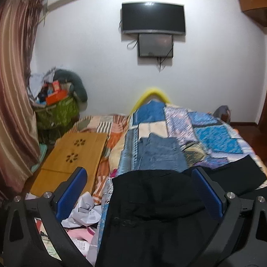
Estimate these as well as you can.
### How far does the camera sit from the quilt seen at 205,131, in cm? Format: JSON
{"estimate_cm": 66}

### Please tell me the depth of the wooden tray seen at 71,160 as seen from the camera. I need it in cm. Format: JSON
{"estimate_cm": 59}

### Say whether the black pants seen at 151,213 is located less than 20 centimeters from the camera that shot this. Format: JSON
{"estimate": false}

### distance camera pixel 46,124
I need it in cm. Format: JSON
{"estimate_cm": 126}

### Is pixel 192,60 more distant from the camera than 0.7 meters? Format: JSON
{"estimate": true}

